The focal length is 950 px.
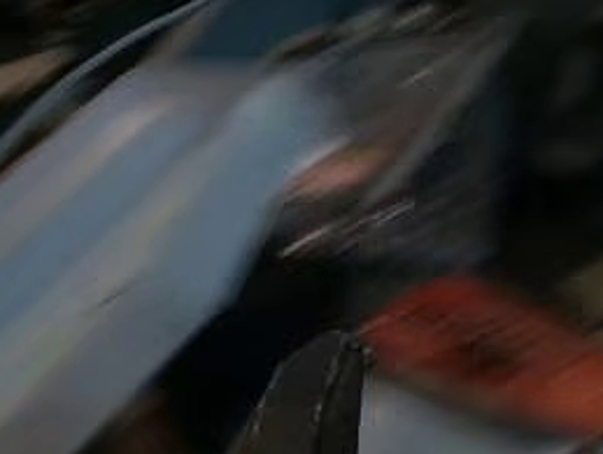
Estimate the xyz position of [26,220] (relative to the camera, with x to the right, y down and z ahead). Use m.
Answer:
(-0.084, -0.002, 0.312)

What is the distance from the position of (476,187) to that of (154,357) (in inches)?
5.83

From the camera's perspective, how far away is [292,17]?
0.388 metres

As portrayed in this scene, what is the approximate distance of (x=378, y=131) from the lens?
13.23 inches

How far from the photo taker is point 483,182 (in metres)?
0.352

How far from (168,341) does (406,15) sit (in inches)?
7.58

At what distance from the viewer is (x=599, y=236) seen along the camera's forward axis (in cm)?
36.5

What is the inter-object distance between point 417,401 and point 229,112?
0.358ft

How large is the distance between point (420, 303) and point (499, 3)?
13.0 centimetres

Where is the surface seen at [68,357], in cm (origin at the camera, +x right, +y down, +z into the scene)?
(-5.8, 3.3, 25.3)

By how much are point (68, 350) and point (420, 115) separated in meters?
0.147

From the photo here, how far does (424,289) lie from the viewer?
0.343 m

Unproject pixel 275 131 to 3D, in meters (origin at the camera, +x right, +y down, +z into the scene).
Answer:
(-0.007, -0.029, 0.295)

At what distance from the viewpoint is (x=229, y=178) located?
28.5 centimetres

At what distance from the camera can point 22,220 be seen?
0.313 metres

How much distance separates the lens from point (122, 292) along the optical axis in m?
0.262

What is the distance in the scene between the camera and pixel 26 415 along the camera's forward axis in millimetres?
243

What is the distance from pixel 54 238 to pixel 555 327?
6.46 inches
